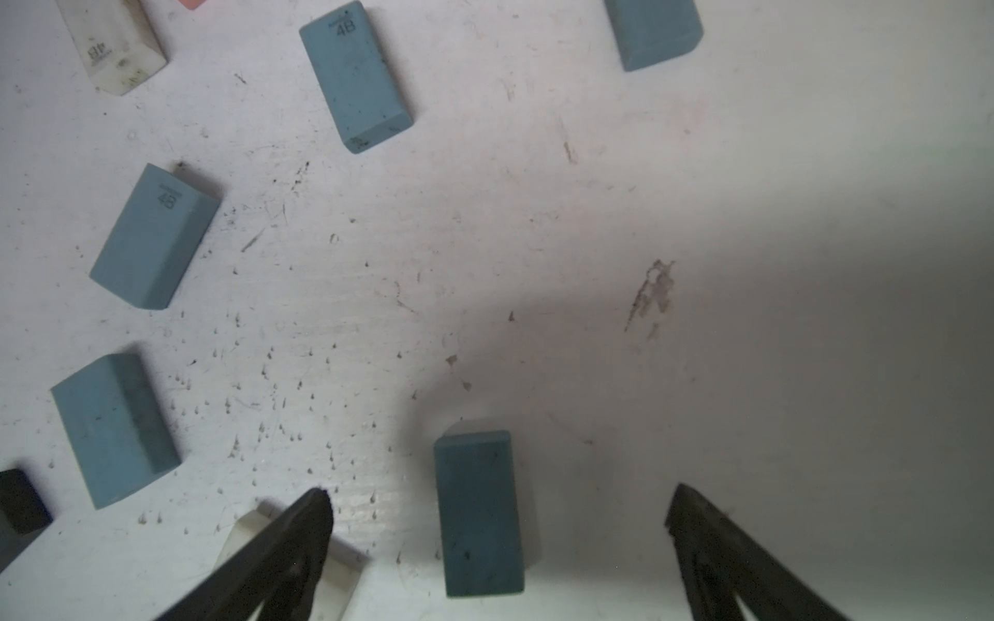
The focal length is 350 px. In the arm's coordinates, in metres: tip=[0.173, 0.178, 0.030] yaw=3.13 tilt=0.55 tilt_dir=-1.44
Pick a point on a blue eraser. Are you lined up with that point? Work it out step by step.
Blue eraser: pixel (479, 516)
Spot straight below the gripper: (505, 484)
Gap right in the picture ≈ -0.008 m
Gap up in the picture ≈ -0.010 m
Picture right, in the arm's axes = (cos(yaw), sin(yaw)) = (cos(3.13), sin(3.13)) = (-1.000, 0.012)
Picture up, in the arm's axes = (-sin(yaw), cos(yaw)) = (-0.012, -1.000)
Move = gap right × picture right + gap up × picture up = -0.008 × (-1.000, 0.012) + (-0.010) × (-0.012, -1.000) = (0.008, 0.010) m
New position = tip + move = (0.173, 0.178) + (0.008, 0.010) = (0.181, 0.188) m
Distance to move = √(0.008² + 0.010²) = 0.013 m
Lined up (within 0.02 m)? 0.013 < 0.02, so yes
